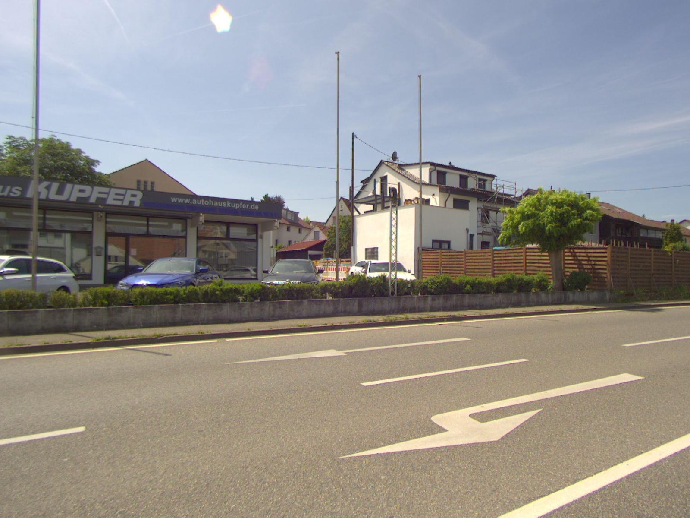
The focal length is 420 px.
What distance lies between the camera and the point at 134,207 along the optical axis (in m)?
17.6

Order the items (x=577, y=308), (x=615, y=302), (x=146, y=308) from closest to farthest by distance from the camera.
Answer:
(x=146, y=308) < (x=577, y=308) < (x=615, y=302)

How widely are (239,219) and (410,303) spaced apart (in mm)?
13031

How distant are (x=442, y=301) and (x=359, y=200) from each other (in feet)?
81.1

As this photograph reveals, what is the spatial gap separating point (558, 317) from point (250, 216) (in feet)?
49.1

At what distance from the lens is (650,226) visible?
2001 inches

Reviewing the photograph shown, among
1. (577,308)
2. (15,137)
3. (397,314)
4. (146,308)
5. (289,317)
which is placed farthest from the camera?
(15,137)

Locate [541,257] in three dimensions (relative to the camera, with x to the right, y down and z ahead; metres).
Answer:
(8.92, -0.05, 19.25)

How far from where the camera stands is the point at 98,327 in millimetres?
8221

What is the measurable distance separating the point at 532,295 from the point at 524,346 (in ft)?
27.1

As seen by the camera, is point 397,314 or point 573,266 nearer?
point 397,314

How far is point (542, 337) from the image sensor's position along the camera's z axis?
8.42 metres

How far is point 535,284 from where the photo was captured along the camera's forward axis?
1562 cm

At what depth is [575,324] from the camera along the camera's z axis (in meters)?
10.4

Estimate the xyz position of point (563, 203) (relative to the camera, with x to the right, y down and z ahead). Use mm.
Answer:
(8083, -1948, 15679)

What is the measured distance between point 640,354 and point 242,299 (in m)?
7.98

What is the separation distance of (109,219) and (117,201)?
293 cm

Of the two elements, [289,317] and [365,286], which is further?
[365,286]

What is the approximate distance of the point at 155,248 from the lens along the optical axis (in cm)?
2385

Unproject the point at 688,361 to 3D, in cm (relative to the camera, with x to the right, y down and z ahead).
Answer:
(541, 154, 663)

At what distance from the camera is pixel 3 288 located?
810 centimetres

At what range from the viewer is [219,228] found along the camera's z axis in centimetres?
2237

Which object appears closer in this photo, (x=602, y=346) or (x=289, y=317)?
(x=602, y=346)
